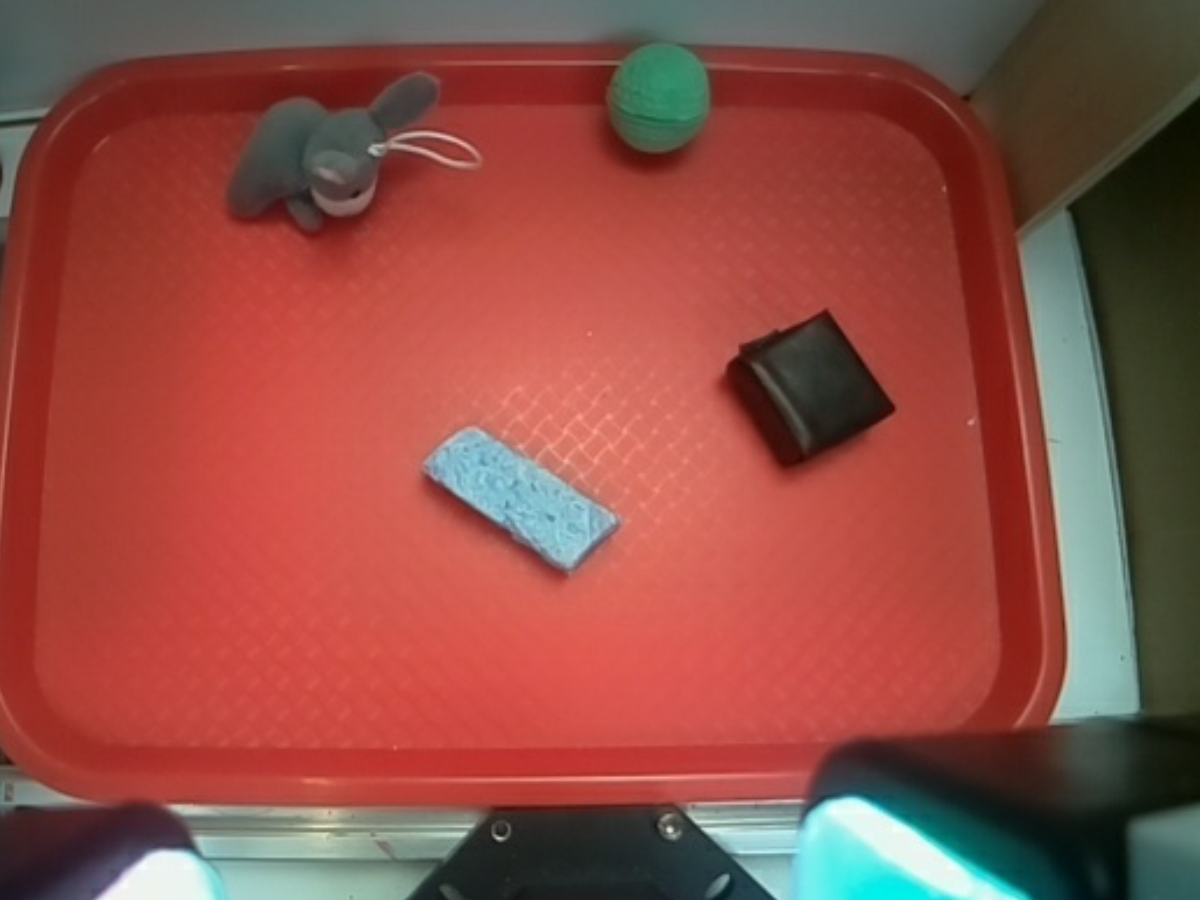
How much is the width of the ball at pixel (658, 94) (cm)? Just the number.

4.1

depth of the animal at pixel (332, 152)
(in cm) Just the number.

28.4

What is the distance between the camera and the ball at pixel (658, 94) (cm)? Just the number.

30.5

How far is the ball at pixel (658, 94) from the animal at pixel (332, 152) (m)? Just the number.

0.133

